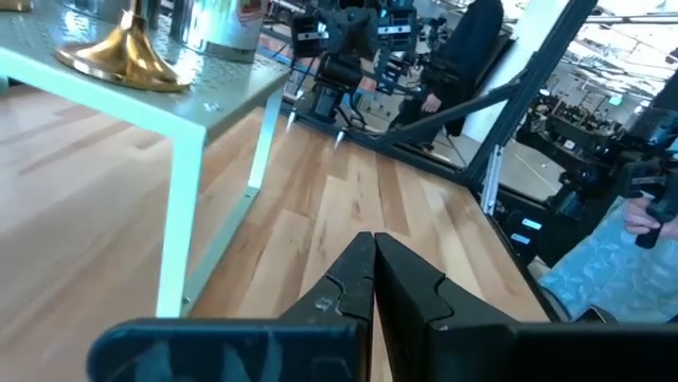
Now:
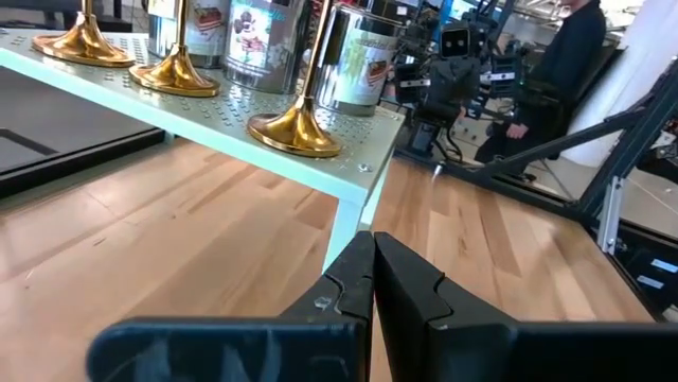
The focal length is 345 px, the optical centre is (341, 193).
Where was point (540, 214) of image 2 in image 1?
[434, 180]
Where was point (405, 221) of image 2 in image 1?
[299, 185]
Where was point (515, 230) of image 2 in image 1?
[409, 195]
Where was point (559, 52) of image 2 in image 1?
[461, 33]
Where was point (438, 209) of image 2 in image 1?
[335, 174]
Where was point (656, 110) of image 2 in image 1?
[529, 85]
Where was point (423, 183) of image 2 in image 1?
[323, 148]
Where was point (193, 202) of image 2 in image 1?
[28, 161]
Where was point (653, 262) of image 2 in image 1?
[523, 221]
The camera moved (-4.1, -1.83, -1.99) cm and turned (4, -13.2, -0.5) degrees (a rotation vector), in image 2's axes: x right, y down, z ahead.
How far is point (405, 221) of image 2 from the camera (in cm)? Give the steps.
Match in image 1: (299, 185)
Lens distortion: small
With the camera's turn undone = (299, 185) rotated by (-4, 13.2, 0.5) degrees = (379, 209)
Parallax in x = 379 − 405 = -26 px
Pixels from centre = 379 − 341 = 38 px
Depth = (focal length × move right − pixels from centre × move ahead) ÷ parallax = (345 × (-4.1) − 38 × (-1.99)) ÷ (-26) = (-1414.5 − (-75.62)) ÷ (-26) = -1338.88 ÷ (-26) = 51.5 cm
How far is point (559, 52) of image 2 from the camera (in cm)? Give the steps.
Match in image 1: (461, 33)
Lens distortion: small
With the camera's turn undone = (461, 33) rotated by (-4, 13.2, 0.5) degrees = (556, 46)
Parallax in y = 46 − 52 = -6 px, too small to triangulate
Estimated depth ≈ 156.8 cm
